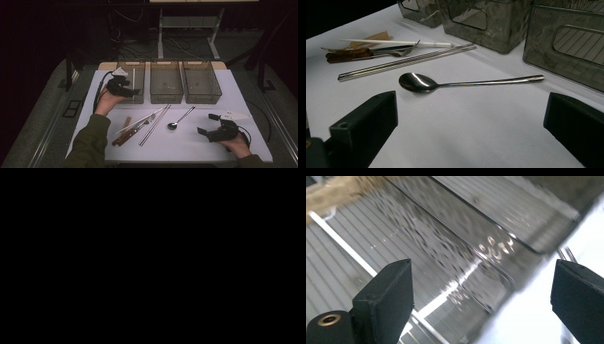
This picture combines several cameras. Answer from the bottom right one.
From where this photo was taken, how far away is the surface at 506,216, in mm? Around 289 millimetres
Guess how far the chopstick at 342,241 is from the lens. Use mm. Around 255 millimetres
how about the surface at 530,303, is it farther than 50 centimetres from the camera No
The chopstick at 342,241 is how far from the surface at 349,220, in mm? Around 34 millimetres
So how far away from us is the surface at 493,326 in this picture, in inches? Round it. Around 8 inches
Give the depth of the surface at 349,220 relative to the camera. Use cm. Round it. Around 27 centimetres
